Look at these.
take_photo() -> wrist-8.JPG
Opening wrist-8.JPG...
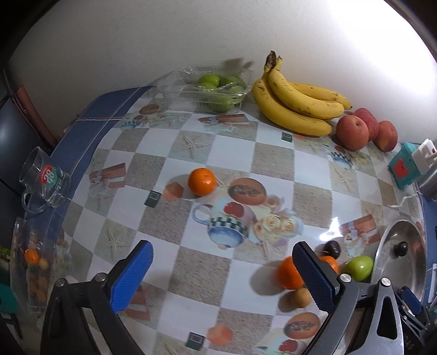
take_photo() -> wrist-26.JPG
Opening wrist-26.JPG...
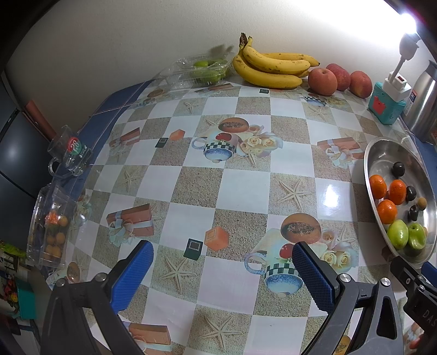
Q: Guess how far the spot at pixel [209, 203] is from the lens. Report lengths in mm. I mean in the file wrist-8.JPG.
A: 223
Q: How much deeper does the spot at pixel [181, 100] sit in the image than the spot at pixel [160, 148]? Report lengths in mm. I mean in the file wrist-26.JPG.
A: 57
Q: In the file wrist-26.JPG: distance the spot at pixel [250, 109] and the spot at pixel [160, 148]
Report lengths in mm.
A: 183
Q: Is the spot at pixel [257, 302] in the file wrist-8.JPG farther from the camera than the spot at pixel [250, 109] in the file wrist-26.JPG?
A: no
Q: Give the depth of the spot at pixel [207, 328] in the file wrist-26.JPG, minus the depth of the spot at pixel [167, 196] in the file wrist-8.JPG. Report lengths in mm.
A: -81
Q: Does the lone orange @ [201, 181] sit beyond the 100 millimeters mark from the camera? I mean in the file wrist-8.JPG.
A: yes
